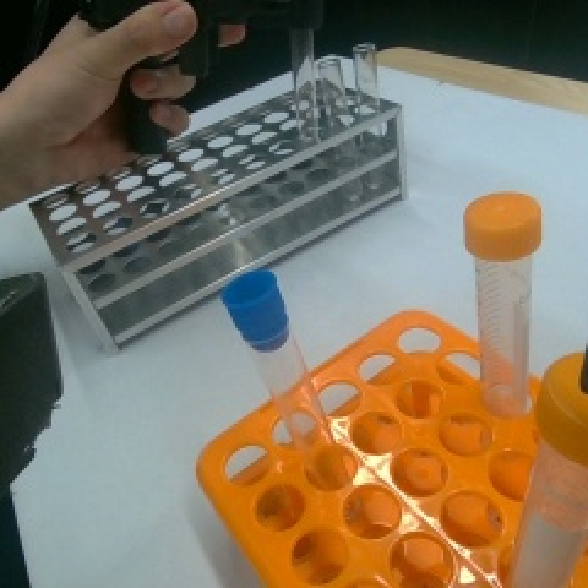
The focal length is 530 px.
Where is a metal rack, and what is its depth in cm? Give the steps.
Pixel: (233, 214)
Opposite edges: (66, 281), (397, 115)
Size in pixels = √((397 − 66)² + (281 − 115)²) = 370 px
Actual size ≈ 23.8 cm
Distance from the camera = focal length × actual size ÷ size in pixels = 530 × 23.8 ÷ 370 = 34.1 cm
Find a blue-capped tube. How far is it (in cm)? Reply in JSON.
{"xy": [253, 302], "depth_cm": 14.3}
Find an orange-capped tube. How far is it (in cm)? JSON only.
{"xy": [503, 214], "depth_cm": 14.8}
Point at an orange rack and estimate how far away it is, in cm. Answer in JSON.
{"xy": [412, 530], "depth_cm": 16.8}
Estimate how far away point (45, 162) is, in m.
0.342
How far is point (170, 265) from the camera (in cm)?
32.8
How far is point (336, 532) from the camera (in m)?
0.174
